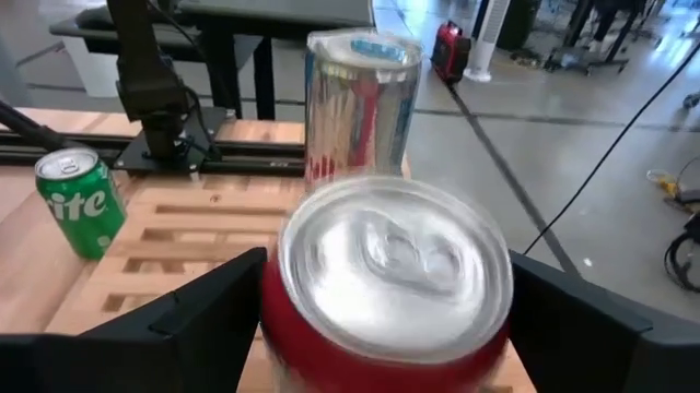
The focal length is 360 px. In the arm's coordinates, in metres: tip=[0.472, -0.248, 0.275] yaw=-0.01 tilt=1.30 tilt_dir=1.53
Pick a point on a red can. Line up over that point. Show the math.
Red can: pixel (387, 277)
Going straight down, the gripper lands at: (382, 260)
Gap right in the image: about -0.004 m
Gap up in the image: about -0.023 m
Image right, in the arm's axes = (cos(yaw), sin(yaw)) = (cos(-0.01), sin(-0.01)) = (1.000, -0.010)
Image up, in the arm's axes = (-sin(yaw), cos(yaw)) = (0.010, 1.000)
Move = gap right * image right + gap up * image up = -0.004 * (1.000, -0.010) + (-0.023) * (0.010, 1.000) = (-0.004, -0.023) m
Target = tip + move = (0.472, -0.248) + (-0.004, -0.023) = (0.468, -0.271) m
Distance to move = sqrt((-0.004)^2 + (-0.023)^2) = 0.023 m
Already lined up (within 0.02 m)? 0.023 >= 0.02, so no
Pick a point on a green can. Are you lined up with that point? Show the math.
Green can: pixel (77, 187)
Going straight down, the gripper lands at: (382, 260)
Gap right in the image: about -0.269 m
Gap up in the image: about 0.216 m
Image right, in the arm's axes = (cos(yaw), sin(yaw)) = (cos(-0.01), sin(-0.01)) = (1.000, -0.010)
Image up, in the arm's axes = (-sin(yaw), cos(yaw)) = (0.010, 1.000)
Move = gap right * image right + gap up * image up = -0.269 * (1.000, -0.010) + 0.216 * (0.010, 1.000) = (-0.267, 0.219) m
Target = tip + move = (0.472, -0.248) + (-0.267, 0.219) = (0.205, -0.029) m
Distance to move = sqrt((-0.267)^2 + 0.219^2) = 0.345 m
Lined up (within 0.02 m)? 0.345 >= 0.02, so no
